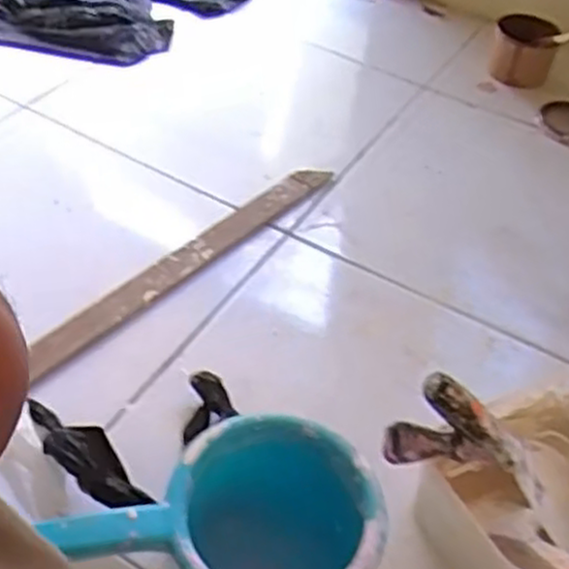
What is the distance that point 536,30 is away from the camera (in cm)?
118.7

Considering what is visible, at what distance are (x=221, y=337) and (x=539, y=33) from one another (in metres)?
0.744

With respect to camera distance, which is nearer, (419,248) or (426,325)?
(426,325)

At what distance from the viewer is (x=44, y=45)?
43.98 inches

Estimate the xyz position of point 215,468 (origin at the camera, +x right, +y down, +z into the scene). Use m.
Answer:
(-0.051, 0.136, 0.573)

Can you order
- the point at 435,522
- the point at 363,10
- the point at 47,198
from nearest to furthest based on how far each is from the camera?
the point at 435,522
the point at 47,198
the point at 363,10

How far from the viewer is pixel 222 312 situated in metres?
0.801

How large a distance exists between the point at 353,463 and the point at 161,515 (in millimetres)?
137

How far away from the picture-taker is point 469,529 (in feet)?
1.872

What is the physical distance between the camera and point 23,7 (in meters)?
1.144

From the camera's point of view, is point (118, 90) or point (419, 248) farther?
point (118, 90)

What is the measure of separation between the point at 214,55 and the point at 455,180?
1.504 ft

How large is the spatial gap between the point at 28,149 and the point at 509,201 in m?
0.599

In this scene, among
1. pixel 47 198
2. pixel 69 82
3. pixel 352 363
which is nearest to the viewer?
pixel 352 363

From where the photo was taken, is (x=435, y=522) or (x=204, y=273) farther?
(x=204, y=273)

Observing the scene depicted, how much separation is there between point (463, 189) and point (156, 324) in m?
0.457

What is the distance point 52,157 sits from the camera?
35.51 inches

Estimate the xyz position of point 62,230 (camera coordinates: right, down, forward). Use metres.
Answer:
(-0.266, -0.065, 0.921)

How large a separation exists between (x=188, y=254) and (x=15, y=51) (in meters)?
0.501

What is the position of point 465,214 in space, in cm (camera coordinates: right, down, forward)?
(22.7, -8.7, 97.3)

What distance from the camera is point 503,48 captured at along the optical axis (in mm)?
1188

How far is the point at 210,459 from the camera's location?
57.2cm

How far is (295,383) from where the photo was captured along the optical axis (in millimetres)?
780
